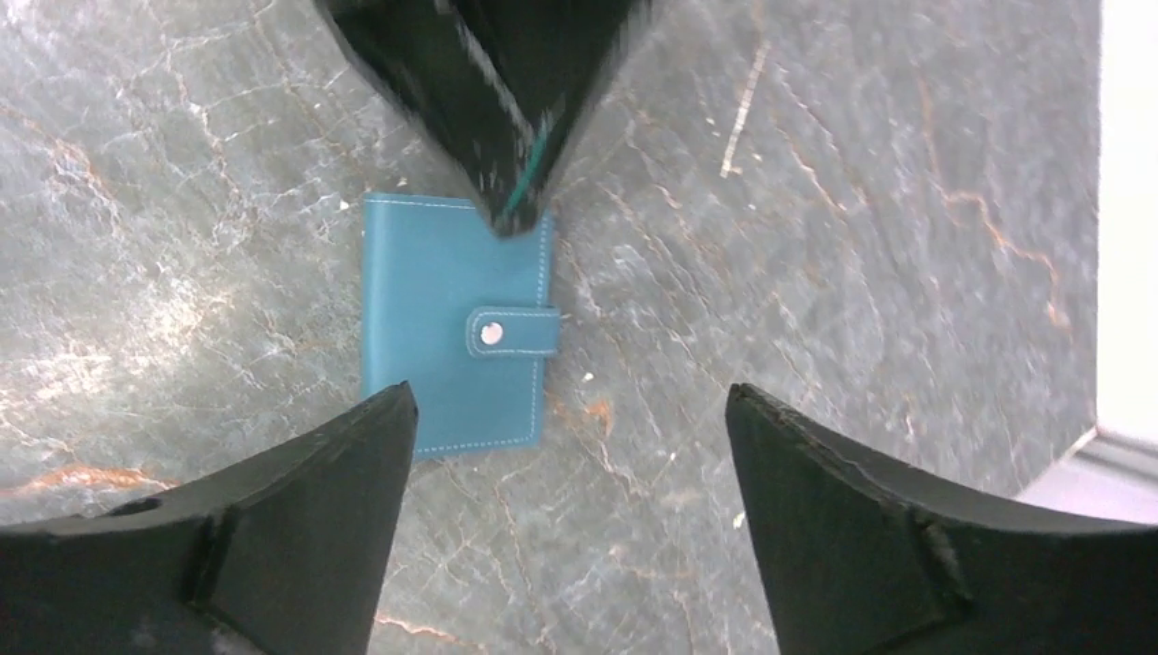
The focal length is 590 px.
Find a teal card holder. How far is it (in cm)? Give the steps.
Pixel: (460, 319)
Edges: (460, 201), (460, 452)
Size in pixels = 452 − 201 = 251 px
Real size ≈ 10.3 cm
Distance from the camera = focal length × real size / size in pixels = 590 × 10.3 / 251 = 24.2 cm
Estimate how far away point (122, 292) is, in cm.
20.3
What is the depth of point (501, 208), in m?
0.166
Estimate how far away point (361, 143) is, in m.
0.225
